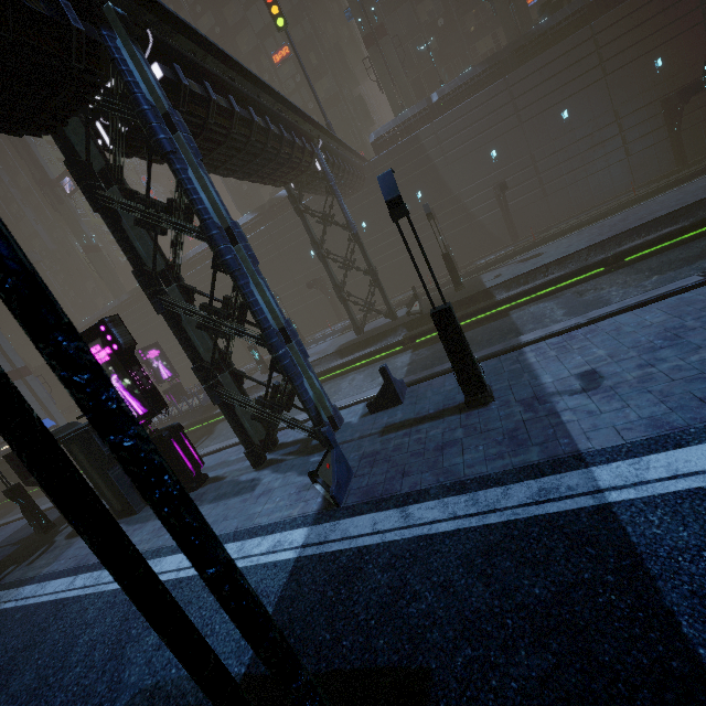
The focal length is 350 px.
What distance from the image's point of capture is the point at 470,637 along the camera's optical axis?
390 cm

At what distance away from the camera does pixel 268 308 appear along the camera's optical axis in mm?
9898

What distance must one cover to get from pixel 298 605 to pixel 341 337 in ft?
72.0

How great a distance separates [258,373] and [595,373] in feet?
83.6

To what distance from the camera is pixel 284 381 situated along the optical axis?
35.6ft

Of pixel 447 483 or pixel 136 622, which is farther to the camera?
pixel 136 622

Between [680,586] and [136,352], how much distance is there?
3192 centimetres

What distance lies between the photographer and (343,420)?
435 inches

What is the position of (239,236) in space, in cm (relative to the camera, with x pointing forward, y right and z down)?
(959, -307, -316)

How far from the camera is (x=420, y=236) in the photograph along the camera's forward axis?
32781 mm

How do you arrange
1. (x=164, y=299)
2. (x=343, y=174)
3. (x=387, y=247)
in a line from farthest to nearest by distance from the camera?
1. (x=387, y=247)
2. (x=343, y=174)
3. (x=164, y=299)

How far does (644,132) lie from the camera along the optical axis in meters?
26.5

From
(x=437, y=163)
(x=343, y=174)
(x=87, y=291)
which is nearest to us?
(x=343, y=174)

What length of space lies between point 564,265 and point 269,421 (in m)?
16.3

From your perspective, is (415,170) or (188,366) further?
(188,366)

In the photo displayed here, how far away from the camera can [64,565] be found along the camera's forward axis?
11062mm

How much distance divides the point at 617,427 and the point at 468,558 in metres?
3.27

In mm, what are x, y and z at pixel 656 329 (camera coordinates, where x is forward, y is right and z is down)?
(7797, 6713, -524)

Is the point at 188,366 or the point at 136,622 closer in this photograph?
the point at 136,622

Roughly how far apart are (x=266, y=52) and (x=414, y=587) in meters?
51.6

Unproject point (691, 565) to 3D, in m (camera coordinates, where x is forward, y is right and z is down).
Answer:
(3.57, 3.42, 2.15)

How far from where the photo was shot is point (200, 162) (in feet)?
30.3

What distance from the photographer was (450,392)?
9664 mm
